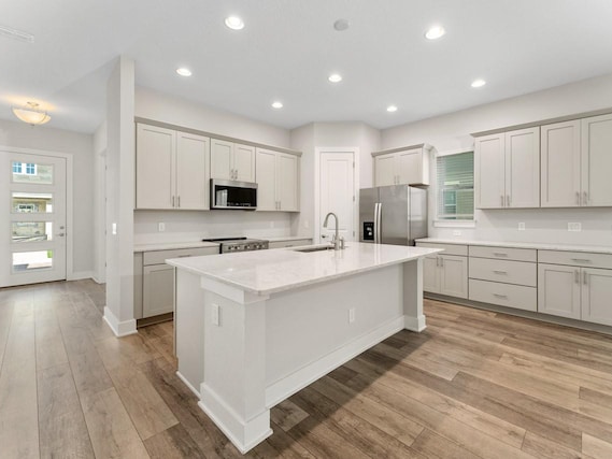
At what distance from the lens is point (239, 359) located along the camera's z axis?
160 cm

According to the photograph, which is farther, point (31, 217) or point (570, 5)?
point (31, 217)

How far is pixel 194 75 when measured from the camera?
11.7 feet

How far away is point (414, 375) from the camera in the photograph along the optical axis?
7.36 ft

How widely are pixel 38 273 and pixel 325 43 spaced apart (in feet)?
21.0

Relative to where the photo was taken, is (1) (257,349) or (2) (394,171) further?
(2) (394,171)

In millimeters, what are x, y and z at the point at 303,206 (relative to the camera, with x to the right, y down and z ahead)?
(-24, -425, 5382)

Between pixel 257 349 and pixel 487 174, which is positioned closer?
pixel 257 349

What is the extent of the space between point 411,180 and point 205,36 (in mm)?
3514

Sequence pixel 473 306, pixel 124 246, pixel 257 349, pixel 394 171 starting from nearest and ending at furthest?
1. pixel 257 349
2. pixel 124 246
3. pixel 473 306
4. pixel 394 171

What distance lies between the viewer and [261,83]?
3.73m

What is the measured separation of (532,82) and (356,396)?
166 inches

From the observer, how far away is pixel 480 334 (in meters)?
2.99

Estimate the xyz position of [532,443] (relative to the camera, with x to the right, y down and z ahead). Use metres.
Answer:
(1.27, 1.19, 1.54)

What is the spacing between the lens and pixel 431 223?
4838 mm

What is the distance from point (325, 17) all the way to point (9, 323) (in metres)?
4.76

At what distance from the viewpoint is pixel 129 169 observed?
3.21m

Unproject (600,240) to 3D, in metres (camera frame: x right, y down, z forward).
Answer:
(3.58, 0.13, 3.31)

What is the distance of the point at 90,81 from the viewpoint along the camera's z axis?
372cm

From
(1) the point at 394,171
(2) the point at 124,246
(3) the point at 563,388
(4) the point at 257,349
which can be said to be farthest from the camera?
(1) the point at 394,171

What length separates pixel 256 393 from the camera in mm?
1634

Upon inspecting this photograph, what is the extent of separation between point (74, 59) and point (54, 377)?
318 cm

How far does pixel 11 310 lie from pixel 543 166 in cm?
719
